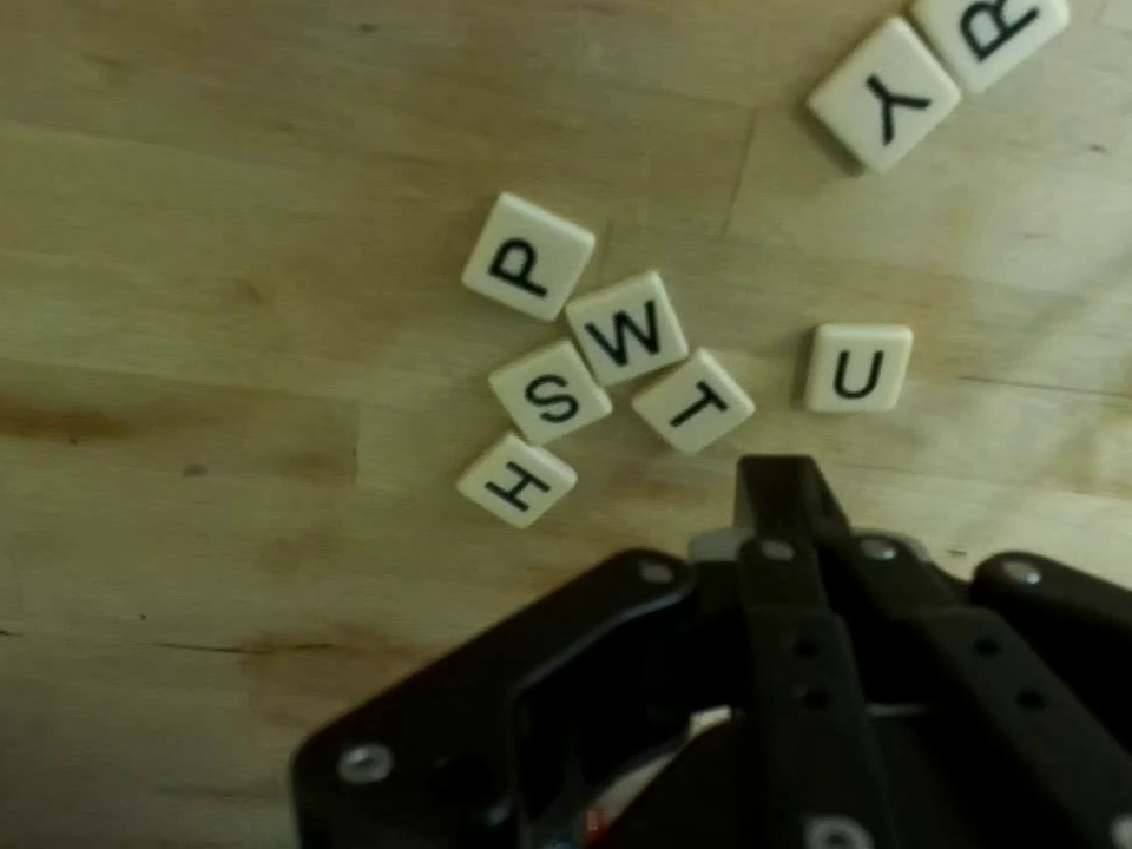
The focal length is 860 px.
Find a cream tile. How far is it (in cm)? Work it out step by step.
Location: (548, 393)
Opposite edges: (513, 418), (588, 369)
Apparent size = sqrt((588 - 513)**2 + (418 - 369)**2) = 90 px
Actual size ~ 1.8 cm
Distance = focal length * actual size / apparent size = 860 * 1.8 / 90 = 17.2 cm
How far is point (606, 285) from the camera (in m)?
0.163
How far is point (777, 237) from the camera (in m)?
0.160
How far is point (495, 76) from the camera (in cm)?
14.1
